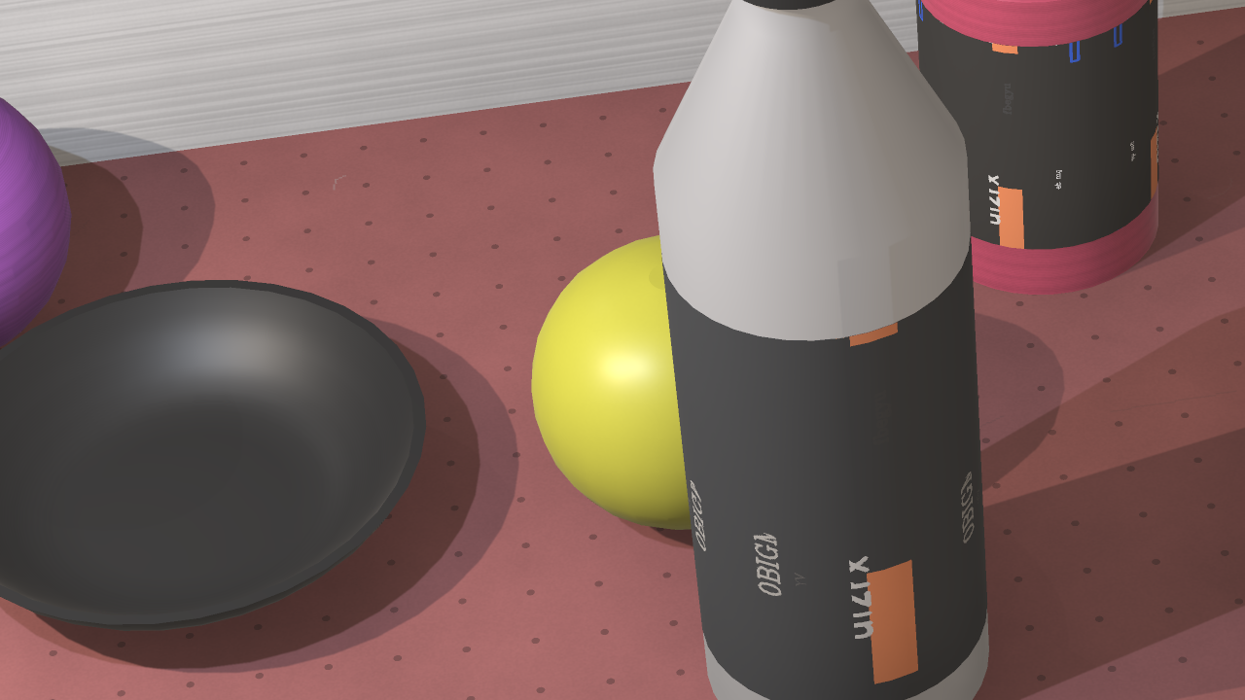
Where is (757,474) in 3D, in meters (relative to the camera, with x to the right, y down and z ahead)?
(0.029, 0.027, 0.872)

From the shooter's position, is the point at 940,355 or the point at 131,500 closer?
the point at 940,355

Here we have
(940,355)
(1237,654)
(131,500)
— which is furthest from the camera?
(131,500)

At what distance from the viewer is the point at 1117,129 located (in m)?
1.01

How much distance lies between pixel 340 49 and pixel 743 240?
29.1cm

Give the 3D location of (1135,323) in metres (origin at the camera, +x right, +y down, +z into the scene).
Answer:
(0.128, -0.007, 1.026)

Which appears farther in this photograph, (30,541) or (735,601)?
(30,541)

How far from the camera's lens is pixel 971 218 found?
1.03 meters

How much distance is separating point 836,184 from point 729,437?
2.83 inches

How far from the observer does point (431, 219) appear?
1083mm

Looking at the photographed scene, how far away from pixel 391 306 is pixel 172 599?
0.12 m

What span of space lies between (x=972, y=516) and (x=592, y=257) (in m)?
0.19

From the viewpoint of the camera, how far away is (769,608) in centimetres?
89.9

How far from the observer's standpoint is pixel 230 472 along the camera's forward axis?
1.01m

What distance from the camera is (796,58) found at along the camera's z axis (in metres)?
0.82

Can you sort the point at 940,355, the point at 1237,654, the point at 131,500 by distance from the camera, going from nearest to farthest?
1. the point at 940,355
2. the point at 1237,654
3. the point at 131,500

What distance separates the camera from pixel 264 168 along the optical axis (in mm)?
1105

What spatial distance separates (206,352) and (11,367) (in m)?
0.05

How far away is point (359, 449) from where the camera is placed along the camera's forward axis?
1.00m

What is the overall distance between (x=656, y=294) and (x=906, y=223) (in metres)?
0.13

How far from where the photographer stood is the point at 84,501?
1.01m

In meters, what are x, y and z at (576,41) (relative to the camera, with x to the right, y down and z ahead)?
(-0.012, -0.083, 1.105)

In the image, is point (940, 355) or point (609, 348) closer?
point (940, 355)
